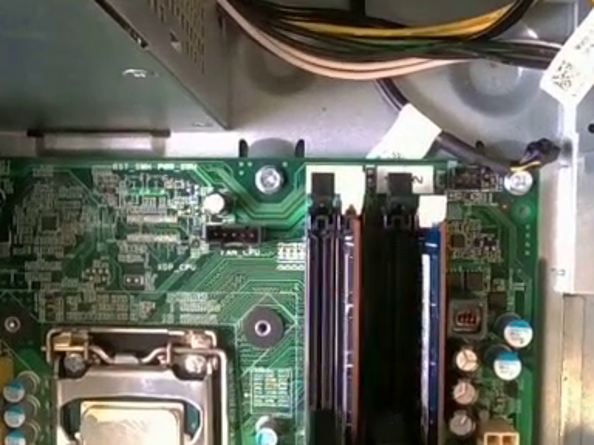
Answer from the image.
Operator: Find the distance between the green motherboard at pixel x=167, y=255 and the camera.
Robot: 18.1 centimetres
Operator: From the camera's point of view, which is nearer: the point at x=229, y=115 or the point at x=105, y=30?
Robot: The point at x=105, y=30
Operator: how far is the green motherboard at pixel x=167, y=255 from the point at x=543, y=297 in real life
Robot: 11.5 centimetres
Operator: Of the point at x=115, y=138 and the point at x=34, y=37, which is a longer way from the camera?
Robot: The point at x=115, y=138
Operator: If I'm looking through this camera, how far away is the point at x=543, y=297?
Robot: 18.7 centimetres
